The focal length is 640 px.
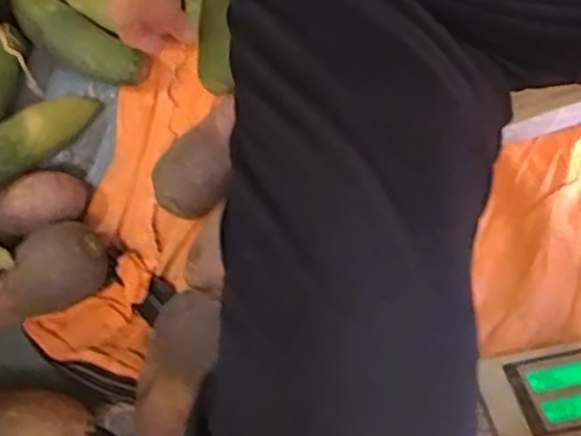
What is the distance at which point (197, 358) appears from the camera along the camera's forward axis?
583 mm

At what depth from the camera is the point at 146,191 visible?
67.8 centimetres

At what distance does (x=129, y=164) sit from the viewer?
2.266 feet

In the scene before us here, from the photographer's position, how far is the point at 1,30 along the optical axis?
640 millimetres

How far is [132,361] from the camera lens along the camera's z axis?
2.149 ft

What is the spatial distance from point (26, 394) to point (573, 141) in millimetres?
575

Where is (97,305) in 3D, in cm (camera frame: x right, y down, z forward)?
(-18.7, 7.9, 66.4)

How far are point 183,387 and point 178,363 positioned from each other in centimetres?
1.9

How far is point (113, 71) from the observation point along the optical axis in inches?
26.36

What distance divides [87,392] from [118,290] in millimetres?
97

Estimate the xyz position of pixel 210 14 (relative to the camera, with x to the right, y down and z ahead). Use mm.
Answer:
(-81, -210, 633)

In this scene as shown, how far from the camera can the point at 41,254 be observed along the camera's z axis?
0.614m

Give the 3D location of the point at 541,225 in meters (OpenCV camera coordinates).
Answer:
(0.245, 0.003, 0.627)

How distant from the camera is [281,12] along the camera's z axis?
32.6 centimetres

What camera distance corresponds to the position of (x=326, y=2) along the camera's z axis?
1.051ft

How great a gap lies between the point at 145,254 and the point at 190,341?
12.4cm
